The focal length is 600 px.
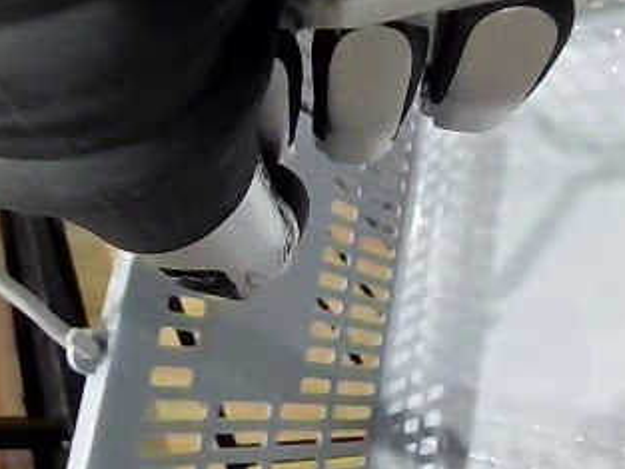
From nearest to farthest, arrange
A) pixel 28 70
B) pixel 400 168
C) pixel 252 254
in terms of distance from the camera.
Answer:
1. pixel 28 70
2. pixel 252 254
3. pixel 400 168

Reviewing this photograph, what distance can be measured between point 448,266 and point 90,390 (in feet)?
0.67

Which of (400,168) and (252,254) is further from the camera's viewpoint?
(400,168)

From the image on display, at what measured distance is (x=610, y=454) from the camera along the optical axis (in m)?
0.28

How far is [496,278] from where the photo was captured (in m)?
0.33

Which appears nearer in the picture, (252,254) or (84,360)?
(252,254)

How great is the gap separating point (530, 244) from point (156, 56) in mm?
294

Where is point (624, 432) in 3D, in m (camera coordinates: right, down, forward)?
(0.136, 0.087, 0.283)

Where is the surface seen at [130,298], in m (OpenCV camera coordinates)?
(-0.069, 0.024, 0.222)

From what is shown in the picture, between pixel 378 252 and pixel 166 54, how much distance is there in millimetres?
295

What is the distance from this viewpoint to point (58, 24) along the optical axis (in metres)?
0.05

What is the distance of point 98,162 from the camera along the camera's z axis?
67mm

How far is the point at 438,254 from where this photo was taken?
34.8 cm

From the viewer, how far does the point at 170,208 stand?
7.7cm

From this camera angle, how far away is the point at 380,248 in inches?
13.70

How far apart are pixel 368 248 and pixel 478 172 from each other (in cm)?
7.4

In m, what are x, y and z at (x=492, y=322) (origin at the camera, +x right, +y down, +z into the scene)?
(0.092, 0.045, 0.324)

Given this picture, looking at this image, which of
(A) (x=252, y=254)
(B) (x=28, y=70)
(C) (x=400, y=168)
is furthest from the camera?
(C) (x=400, y=168)

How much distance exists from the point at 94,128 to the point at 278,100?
31 mm

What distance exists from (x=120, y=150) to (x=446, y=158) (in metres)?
0.31

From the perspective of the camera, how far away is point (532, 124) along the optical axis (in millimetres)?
331

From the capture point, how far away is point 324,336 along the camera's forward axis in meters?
0.32
